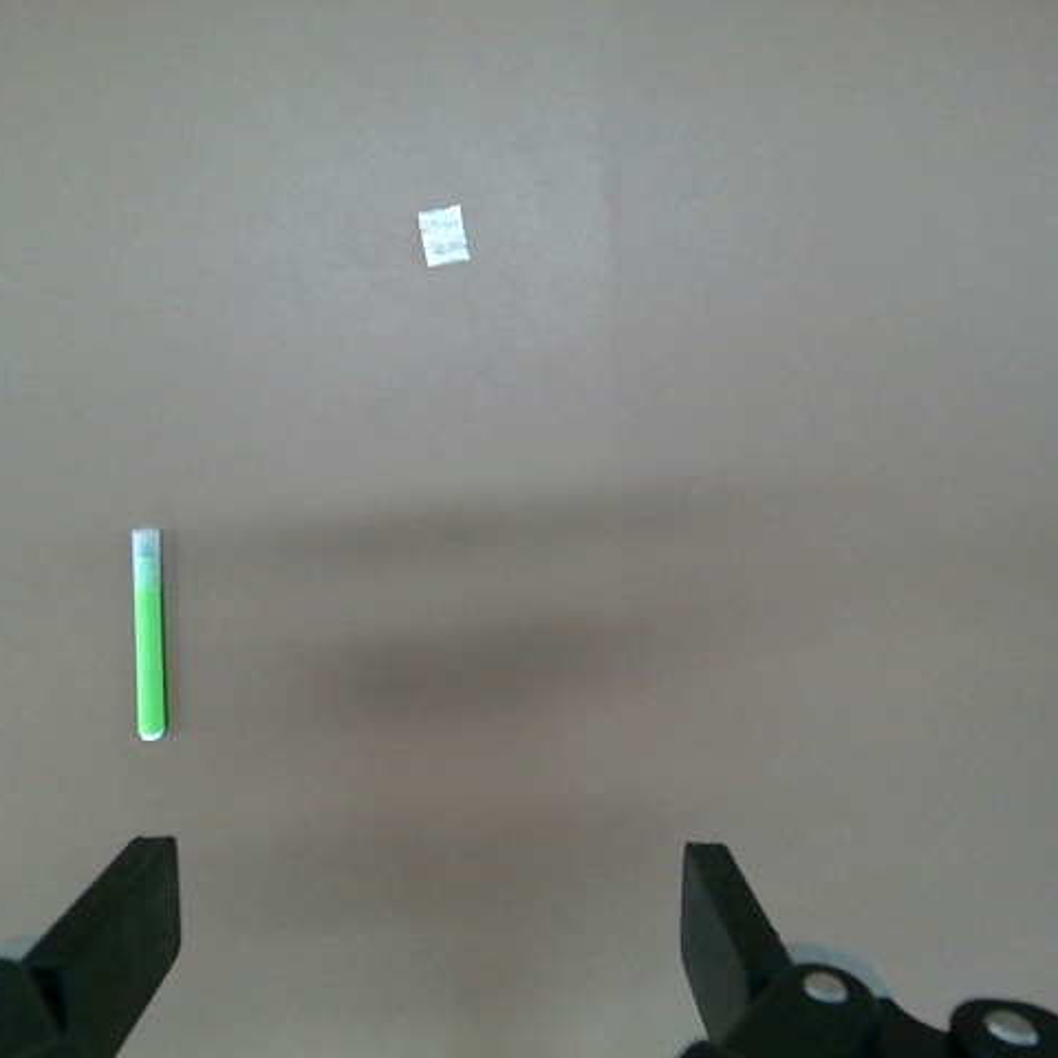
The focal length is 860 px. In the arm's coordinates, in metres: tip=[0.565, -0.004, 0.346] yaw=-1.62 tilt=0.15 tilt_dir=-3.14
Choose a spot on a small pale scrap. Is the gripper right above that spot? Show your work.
Small pale scrap: at (444, 232)
Going straight down, the gripper lands at: (464, 504)
Gap right in the image: about -0.008 m
Gap up in the image: about 0.153 m
Image right, in the arm's axes = (cos(yaw), sin(yaw)) = (cos(-1.62), sin(-1.62)) = (-0.049, -0.999)
Image up, in the arm's axes = (-sin(yaw), cos(yaw)) = (0.999, -0.049)
Move = gap right * image right + gap up * image up = -0.008 * (-0.049, -0.999) + 0.153 * (0.999, -0.049) = (0.153, 0.000) m
New position = tip + move = (0.565, -0.004) + (0.153, 0.000) = (0.718, -0.004) m
Distance to move = sqrt(0.153^2 + 0.000^2) = 0.153 m
Lined up (within 0.02 m)? 0.153 >= 0.02, so no
